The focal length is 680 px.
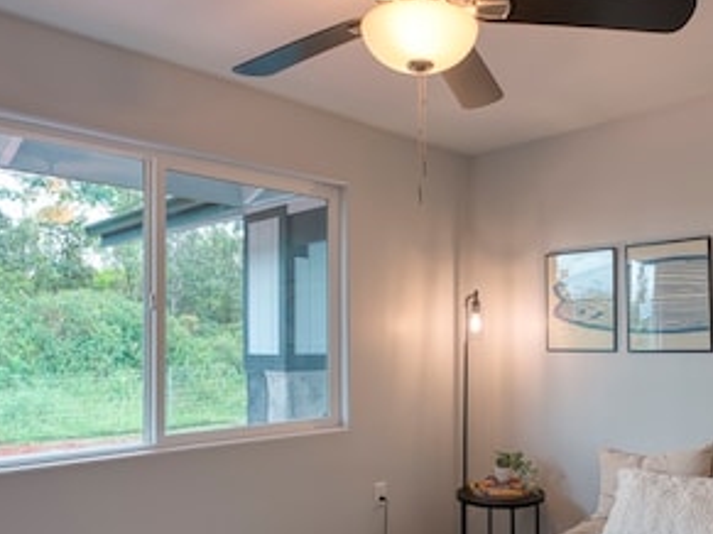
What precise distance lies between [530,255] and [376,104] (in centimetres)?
118

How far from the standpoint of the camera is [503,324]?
3795 millimetres

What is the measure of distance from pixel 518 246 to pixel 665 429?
130 cm

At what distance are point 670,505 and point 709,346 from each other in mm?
800

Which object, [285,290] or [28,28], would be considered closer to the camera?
[28,28]

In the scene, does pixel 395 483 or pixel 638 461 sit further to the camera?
pixel 395 483

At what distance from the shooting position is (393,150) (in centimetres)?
375

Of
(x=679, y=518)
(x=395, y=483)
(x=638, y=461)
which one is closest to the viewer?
(x=679, y=518)

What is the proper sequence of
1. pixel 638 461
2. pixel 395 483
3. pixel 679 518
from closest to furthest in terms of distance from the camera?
pixel 679 518
pixel 638 461
pixel 395 483

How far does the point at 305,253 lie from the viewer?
137 inches

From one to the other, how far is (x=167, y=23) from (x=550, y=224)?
2076mm

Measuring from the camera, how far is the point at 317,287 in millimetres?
3486

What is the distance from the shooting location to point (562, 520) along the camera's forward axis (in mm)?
3421

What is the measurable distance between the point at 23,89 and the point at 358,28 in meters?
1.46

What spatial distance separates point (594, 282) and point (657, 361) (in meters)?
0.53

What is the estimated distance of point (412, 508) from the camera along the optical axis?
3652 mm

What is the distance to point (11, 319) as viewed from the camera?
2673mm

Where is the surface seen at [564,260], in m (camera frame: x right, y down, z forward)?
(1.12, -0.03, 3.52)

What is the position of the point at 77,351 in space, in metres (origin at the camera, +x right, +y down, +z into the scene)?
(-1.06, 0.34, 2.80)

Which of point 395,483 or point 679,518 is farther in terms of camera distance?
point 395,483

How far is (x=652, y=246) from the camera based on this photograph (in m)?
3.13

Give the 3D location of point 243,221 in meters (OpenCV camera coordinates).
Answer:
(-0.50, -0.19, 3.29)

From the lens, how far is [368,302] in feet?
11.7
